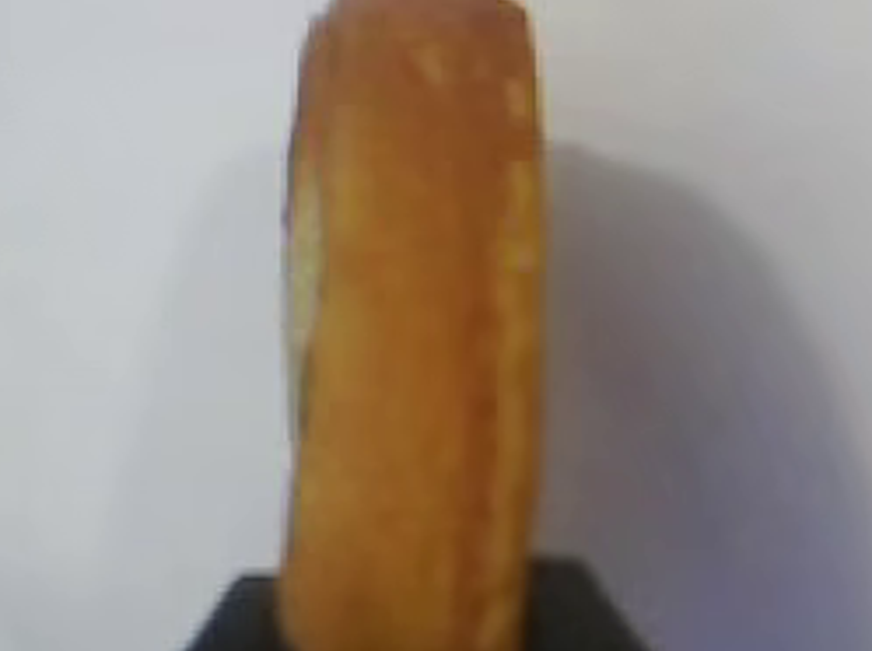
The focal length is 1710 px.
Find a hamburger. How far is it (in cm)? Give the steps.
Position in the image: (414, 477)
Opposite edges: (278, 584), (523, 592)
Apparent span = sqrt((523 - 278)^2 + (592 - 584)^2) = 245 px
Physical span ≈ 1.5 cm
Depth = focal length * physical span / apparent span = 1710 * 1.5 / 245 = 10.5 cm
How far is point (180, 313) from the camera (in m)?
0.20
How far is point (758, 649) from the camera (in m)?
0.18
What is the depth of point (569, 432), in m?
0.19
